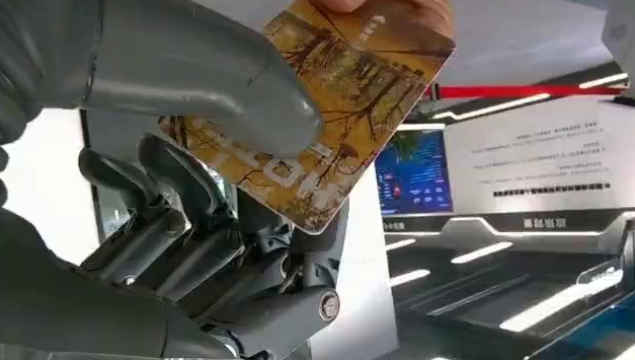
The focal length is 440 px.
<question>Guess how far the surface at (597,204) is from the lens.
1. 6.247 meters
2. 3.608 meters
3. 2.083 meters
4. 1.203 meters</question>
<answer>1.</answer>
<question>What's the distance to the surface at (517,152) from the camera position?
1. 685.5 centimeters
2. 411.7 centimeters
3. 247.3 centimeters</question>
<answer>1.</answer>
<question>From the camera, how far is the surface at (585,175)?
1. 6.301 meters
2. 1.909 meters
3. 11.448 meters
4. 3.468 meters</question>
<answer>1.</answer>
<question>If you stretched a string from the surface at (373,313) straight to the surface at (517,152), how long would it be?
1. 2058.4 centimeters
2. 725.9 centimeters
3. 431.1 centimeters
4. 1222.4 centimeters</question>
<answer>3.</answer>
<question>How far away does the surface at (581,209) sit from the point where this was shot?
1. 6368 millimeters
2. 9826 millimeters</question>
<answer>1.</answer>
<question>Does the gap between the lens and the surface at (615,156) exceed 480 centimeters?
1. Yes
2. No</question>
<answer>1.</answer>
